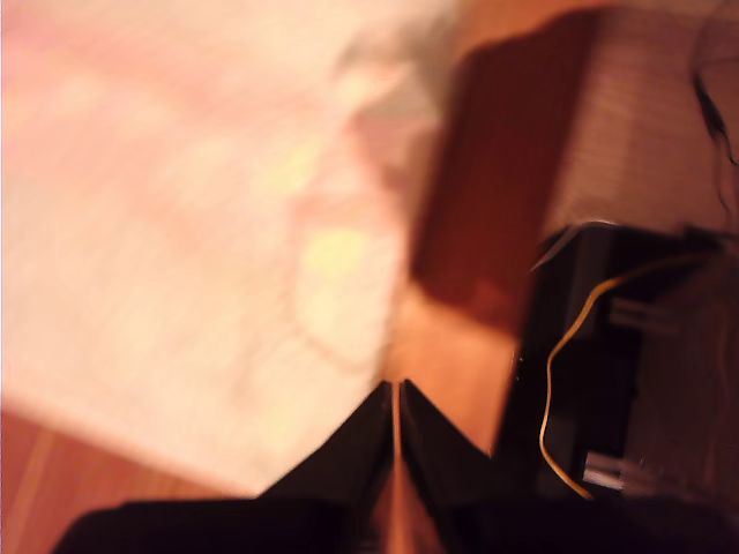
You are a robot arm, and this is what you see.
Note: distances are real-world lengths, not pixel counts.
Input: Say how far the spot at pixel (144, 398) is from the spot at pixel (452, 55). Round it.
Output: Somewhere around 0.20 meters.
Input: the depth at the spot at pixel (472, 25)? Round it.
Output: Estimated at 0.24 meters.
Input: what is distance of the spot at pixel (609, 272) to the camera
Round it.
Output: Around 0.85 meters.
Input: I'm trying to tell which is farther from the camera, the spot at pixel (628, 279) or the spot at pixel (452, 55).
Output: That's the spot at pixel (628, 279).
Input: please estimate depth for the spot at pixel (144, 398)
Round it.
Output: Roughly 0.22 meters.
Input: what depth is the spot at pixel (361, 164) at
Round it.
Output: About 0.23 meters from the camera.
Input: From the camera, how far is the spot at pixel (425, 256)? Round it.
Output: Its depth is about 0.22 meters.
